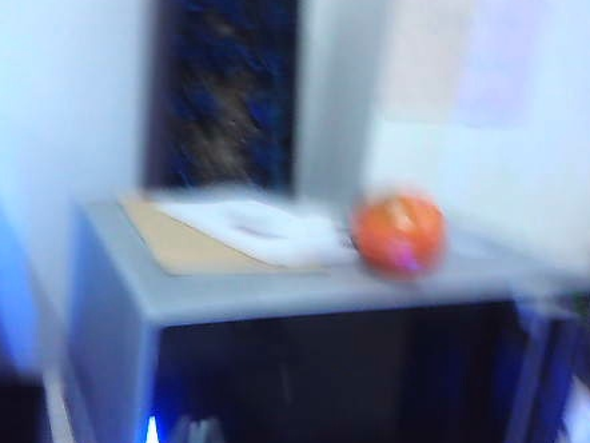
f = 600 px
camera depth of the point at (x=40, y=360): 97.5 cm.
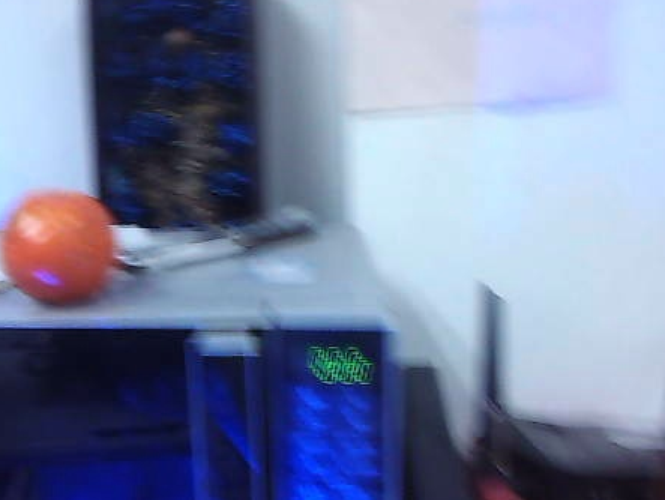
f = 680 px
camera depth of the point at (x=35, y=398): 43.7 cm.
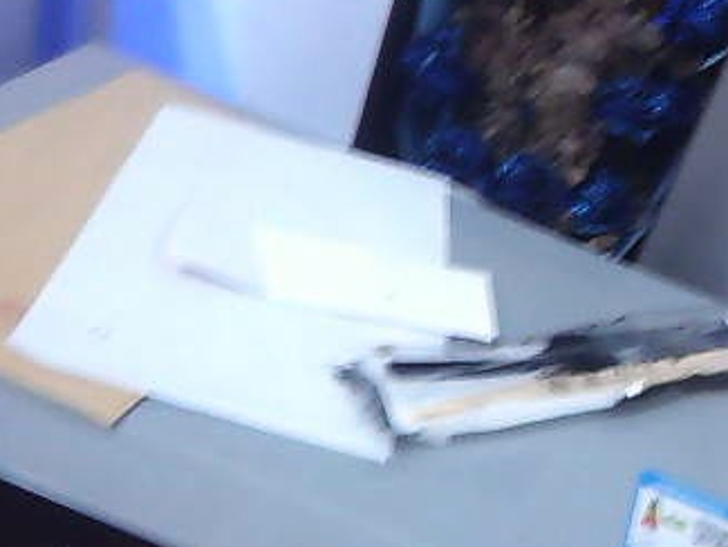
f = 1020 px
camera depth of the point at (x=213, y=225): 47.5 cm.
